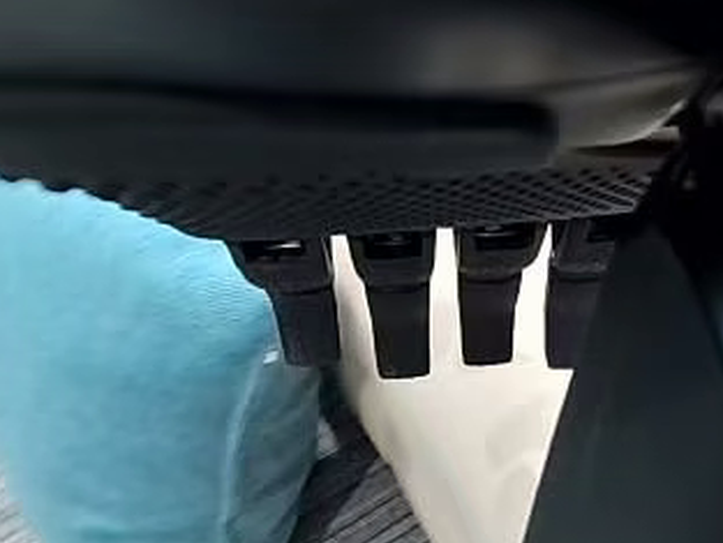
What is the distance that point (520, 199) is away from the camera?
79 mm

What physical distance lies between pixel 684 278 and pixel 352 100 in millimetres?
32

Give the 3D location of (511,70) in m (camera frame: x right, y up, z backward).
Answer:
(0.012, 0.016, -0.057)

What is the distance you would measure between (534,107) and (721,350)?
0.084ft

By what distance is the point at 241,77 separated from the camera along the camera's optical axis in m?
0.060

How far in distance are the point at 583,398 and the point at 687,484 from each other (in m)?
0.017

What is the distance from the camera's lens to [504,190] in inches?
3.03

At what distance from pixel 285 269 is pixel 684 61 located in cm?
8.7

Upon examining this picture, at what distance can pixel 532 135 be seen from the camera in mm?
63

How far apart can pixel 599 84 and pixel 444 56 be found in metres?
0.013

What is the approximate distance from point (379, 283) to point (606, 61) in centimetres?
8.8

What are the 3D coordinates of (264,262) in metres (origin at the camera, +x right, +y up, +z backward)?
(-0.017, 0.002, -0.125)

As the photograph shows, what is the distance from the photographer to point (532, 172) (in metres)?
0.071

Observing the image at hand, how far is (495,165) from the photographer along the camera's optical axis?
0.224 feet

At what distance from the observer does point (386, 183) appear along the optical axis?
0.245 feet

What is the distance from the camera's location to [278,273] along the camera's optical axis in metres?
0.131

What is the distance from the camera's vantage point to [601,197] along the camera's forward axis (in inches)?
3.07

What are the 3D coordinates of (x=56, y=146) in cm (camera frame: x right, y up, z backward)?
(-2.8, 1.2, -6.9)
